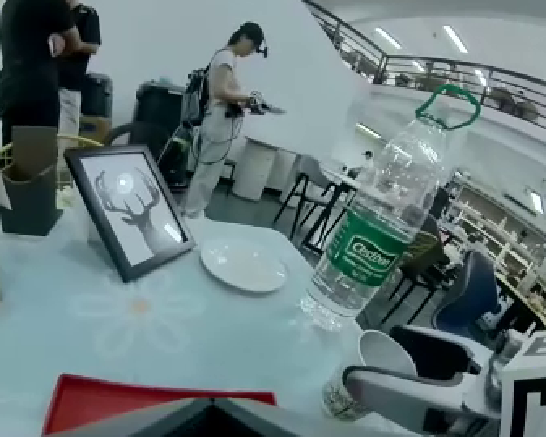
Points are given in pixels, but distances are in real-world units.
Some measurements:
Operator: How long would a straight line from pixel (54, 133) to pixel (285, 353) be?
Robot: 0.461m
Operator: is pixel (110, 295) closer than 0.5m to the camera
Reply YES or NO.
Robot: YES
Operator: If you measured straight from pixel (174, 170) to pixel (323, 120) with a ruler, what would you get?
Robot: 2.323m
